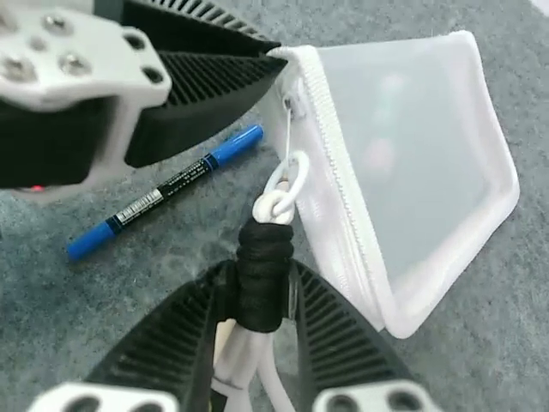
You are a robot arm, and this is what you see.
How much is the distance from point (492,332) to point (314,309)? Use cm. 19.4 centimetres
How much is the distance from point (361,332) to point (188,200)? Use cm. 17.0 centimetres
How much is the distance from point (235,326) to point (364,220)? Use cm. 7.3 centimetres
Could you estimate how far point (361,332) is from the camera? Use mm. 96 millimetres
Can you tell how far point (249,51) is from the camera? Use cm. 15.9 centimetres
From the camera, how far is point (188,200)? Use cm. 24.3 centimetres
